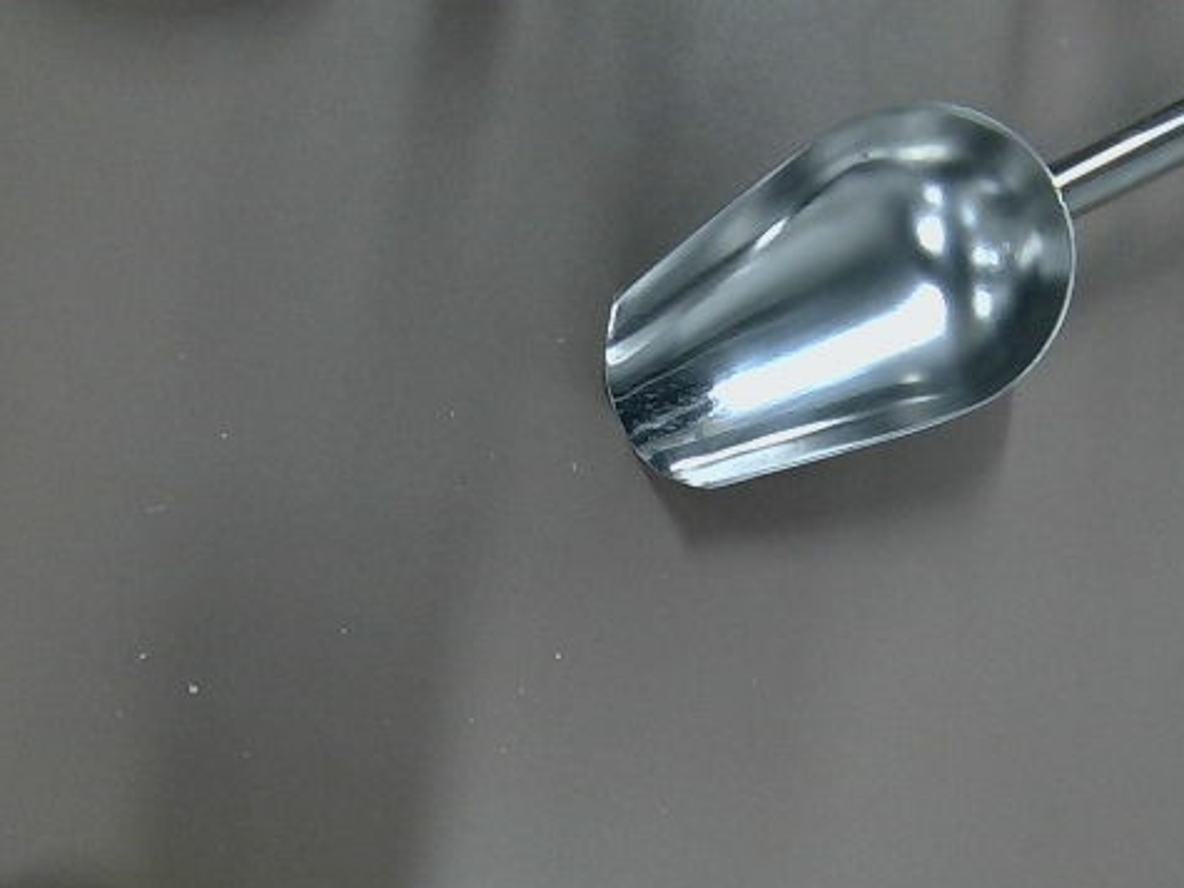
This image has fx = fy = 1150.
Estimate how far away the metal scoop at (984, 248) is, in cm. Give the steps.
Real span ≈ 8.6 cm
Edges: (927, 105), (1031, 364)
Span in pixels = √((1031 − 927)² + (364 − 105)²) = 279 px
Distance = focal length × real span ÷ span in pixels = 1150 × 8.6 ÷ 279 = 35.4 cm
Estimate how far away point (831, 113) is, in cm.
39.3
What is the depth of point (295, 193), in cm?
38.4
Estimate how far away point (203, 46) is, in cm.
38.5
